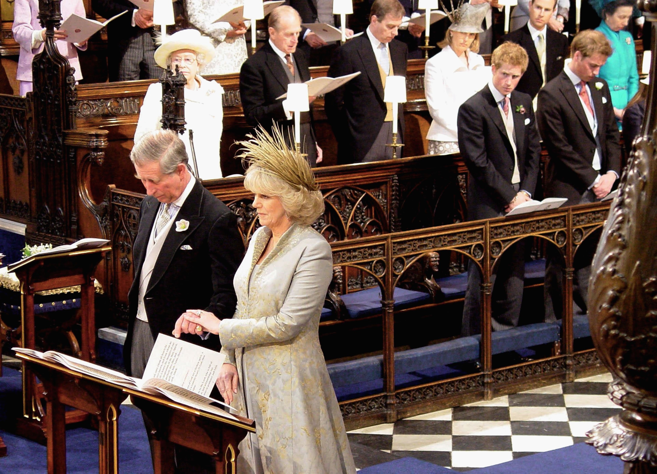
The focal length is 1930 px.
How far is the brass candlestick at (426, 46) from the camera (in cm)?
1589.1
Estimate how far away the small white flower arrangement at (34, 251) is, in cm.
1089.1
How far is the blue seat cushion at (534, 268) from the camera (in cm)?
1325.0
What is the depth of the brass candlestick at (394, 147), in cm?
1295.3
